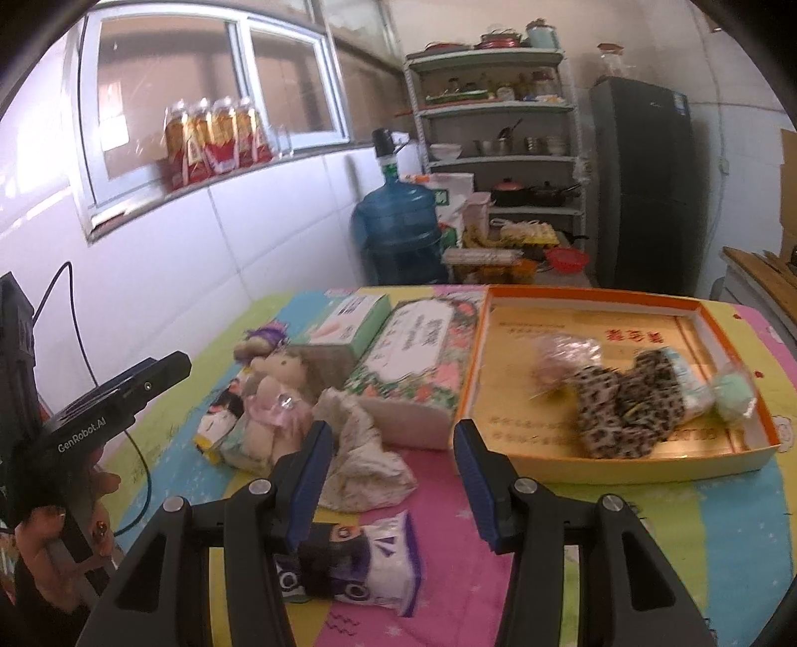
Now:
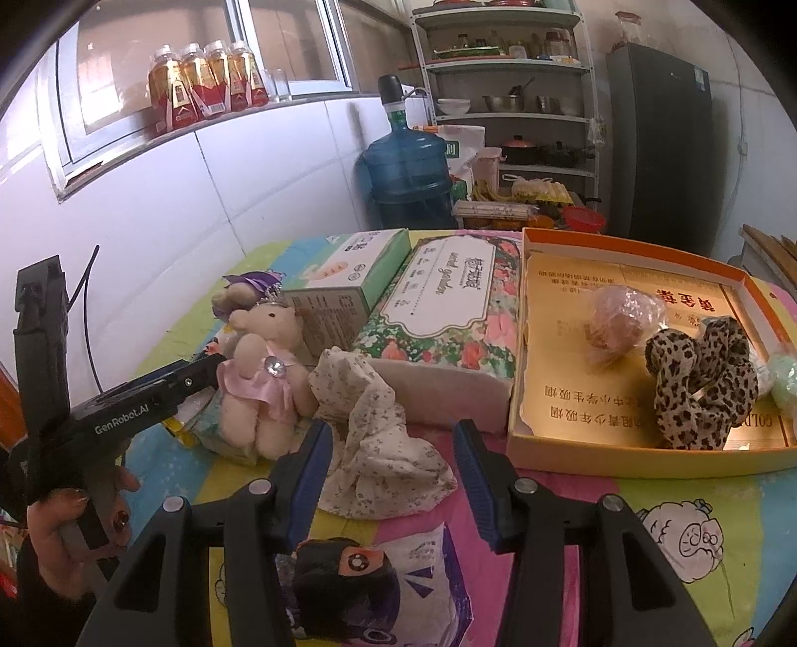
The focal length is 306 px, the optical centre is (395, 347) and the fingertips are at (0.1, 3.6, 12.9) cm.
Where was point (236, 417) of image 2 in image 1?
[258, 437]
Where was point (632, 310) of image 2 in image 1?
[562, 353]
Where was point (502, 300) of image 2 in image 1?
[451, 352]
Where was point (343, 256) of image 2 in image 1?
[337, 318]
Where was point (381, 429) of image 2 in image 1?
[362, 444]
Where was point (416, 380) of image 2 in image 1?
[386, 411]
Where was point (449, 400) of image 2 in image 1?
[409, 426]
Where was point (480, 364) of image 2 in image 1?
[428, 400]
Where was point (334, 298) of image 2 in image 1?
[330, 352]
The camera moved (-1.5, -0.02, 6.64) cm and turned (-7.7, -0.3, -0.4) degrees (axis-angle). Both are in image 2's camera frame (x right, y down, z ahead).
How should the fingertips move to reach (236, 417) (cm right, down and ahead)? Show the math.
In image 1: (258, 437)
Lens distortion: noticeable, but triangulation still works here
With the camera's turn undone = (258, 437) rotated by (7.7, 0.3, 0.4) degrees = (263, 393)
Disparity in x = 263 − 236 = 27 px
Pixels from centre = 263 − 395 = -132 px
Depth = (focal length × move right − pixels from centre × move ahead) / disparity = (306 × (-1.5) − (-132) × 6.64) / 27 = (-459 − (-876.48)) / 27 = 417.48 / 27 = 15.5 cm
Right of the camera ≈ -9.1 cm
Down from the camera ≈ 4.0 cm
From the fingertips = (right, down, depth) − fingertips = (-9.1, 4.0, 15.5) − (0.1, 3.6, 12.9) = (-9.2, 0.4, 2.6) cm
Between the fingers? no
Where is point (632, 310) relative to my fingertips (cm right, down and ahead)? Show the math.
In image 1: (562, 353)
Lens distortion: too large to triangulate
Depth ≈ 14.8 cm
Right of the camera ≈ 14.9 cm
Down from the camera ≈ -2.3 cm
From the fingertips = (right, down, depth) − fingertips = (14.9, -2.3, 14.8) − (0.1, 3.6, 12.9) = (14.8, -5.9, 1.9) cm
Between the fingers? no
